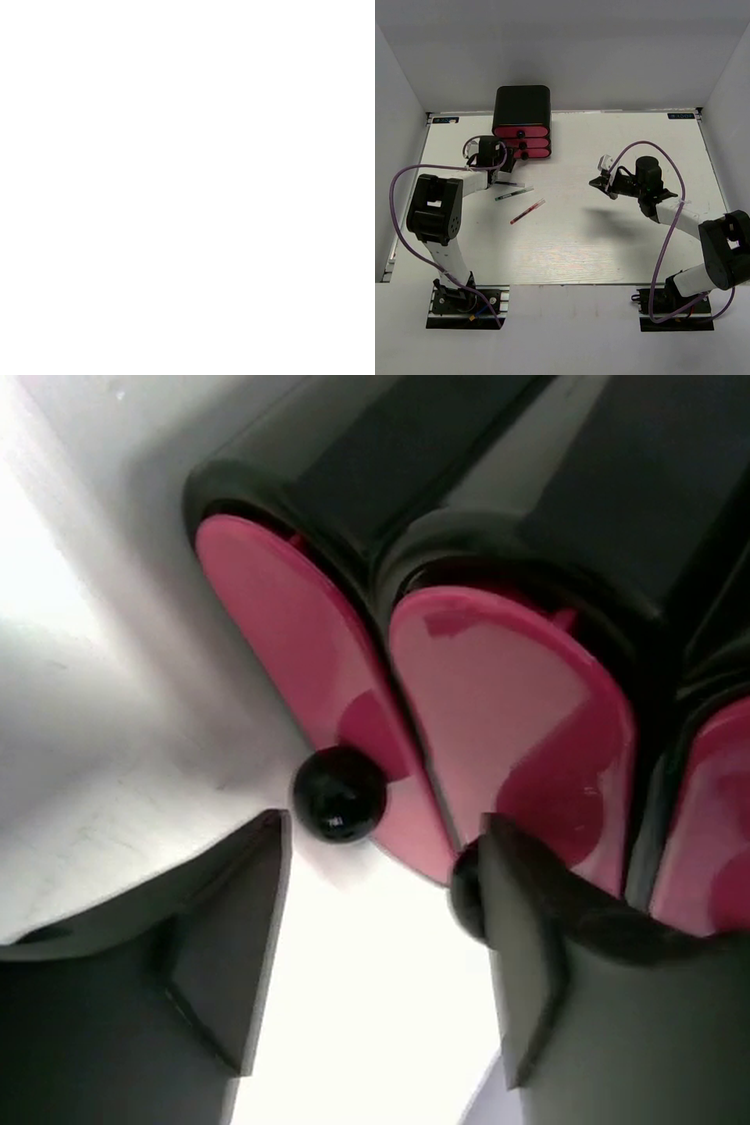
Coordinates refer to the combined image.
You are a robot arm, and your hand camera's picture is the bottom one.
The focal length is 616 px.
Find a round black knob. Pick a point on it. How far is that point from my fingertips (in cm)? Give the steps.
Where the fingertips would meet: pixel (382, 824), depth ~ 14.9 cm
Round black knob: pixel (339, 799), depth ~ 17.8 cm
Ahead = object depth - fingertip depth = 17.8 - 14.9 = 2.9 cm
Right of the fingertips ~ -1.3 cm
Down from the fingertips ~ -0.4 cm
Distance = sqrt(ahead**2 + right**2 + down**2) = sqrt(2.9**2 + (-1.3)**2 + (-0.4)**2) = 3.2 cm
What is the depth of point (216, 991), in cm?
8.9
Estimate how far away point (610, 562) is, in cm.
8.7
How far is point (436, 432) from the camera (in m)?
0.12
